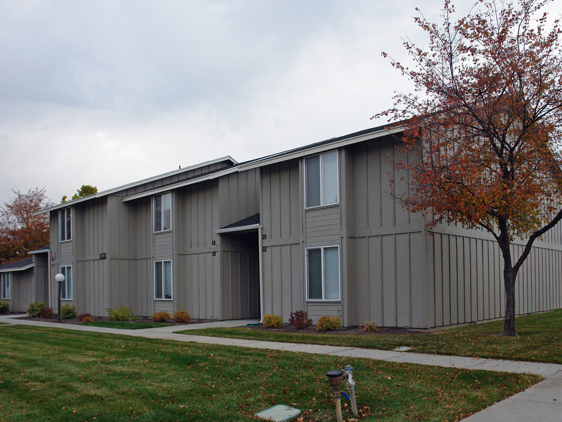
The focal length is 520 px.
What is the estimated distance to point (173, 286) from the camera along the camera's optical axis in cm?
2201

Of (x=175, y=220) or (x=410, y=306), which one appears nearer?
(x=410, y=306)

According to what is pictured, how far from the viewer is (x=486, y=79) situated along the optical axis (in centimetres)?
1166

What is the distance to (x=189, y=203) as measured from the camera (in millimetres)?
22509

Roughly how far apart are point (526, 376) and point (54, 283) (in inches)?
1006

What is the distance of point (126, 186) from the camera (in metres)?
24.5

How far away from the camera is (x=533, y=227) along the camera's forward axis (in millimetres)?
13057

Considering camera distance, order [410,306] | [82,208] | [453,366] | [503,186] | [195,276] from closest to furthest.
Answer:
[453,366] < [503,186] < [410,306] < [195,276] < [82,208]

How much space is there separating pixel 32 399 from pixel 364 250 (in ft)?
32.9

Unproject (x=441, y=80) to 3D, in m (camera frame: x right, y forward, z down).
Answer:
(3.86, 12.41, -3.14)

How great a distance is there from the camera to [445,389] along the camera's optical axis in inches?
290

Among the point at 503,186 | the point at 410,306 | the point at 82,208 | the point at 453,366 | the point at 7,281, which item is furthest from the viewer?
the point at 7,281

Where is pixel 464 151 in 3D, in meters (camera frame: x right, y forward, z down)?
(4.61, 12.93, -1.50)

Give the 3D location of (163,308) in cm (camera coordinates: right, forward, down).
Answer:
(-510, 2266, 424)

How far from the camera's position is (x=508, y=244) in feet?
41.1

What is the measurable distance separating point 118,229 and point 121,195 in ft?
5.24

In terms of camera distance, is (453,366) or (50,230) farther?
(50,230)

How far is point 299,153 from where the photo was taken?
1671 cm

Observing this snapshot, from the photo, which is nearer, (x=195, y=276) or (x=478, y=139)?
(x=478, y=139)

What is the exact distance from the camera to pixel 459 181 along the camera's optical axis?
1163 centimetres

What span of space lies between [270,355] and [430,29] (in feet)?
27.6

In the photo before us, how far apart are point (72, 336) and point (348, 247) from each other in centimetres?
880

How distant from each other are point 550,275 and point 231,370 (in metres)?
18.7
